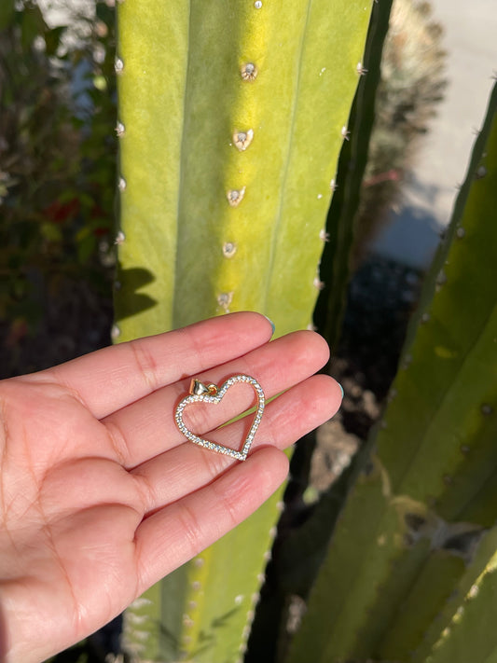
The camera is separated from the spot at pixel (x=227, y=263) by 26.3 cm.
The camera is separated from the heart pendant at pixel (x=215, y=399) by 27.8 cm.
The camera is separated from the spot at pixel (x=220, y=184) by 25.2 cm.
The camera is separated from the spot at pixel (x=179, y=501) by 26.2 cm.
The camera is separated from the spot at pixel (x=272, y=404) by 27.6 cm.
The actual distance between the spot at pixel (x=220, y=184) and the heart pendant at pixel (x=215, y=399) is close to 6.6 cm.
